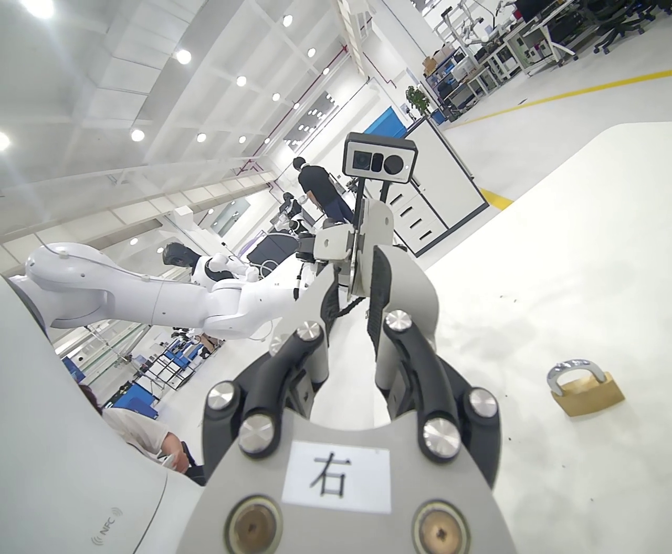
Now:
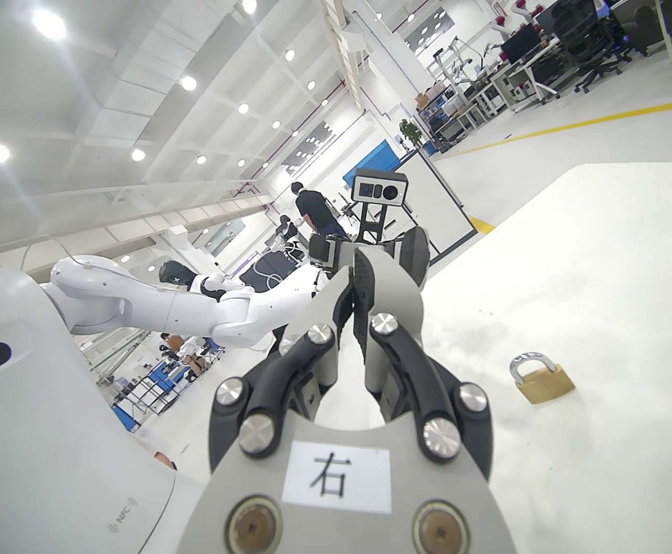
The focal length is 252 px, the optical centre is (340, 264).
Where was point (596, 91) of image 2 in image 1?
[617, 51]
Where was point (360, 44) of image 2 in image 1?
[363, 5]
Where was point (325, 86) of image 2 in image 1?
[326, 53]
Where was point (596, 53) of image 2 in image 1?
[617, 11]
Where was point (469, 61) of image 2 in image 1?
[480, 20]
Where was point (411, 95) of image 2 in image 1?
[418, 60]
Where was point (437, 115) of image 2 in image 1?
[445, 81]
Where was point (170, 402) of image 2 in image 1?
[187, 378]
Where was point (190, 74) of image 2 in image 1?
[185, 47]
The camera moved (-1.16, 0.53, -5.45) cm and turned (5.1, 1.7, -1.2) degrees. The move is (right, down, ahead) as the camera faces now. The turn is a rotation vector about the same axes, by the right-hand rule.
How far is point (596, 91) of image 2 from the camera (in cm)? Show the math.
In image 1: (617, 51)
Lens distortion: too large to triangulate
Depth ≈ 252.8 cm
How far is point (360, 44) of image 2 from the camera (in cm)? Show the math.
In image 1: (363, 5)
Lens distortion: too large to triangulate
Depth ≈ 466.7 cm
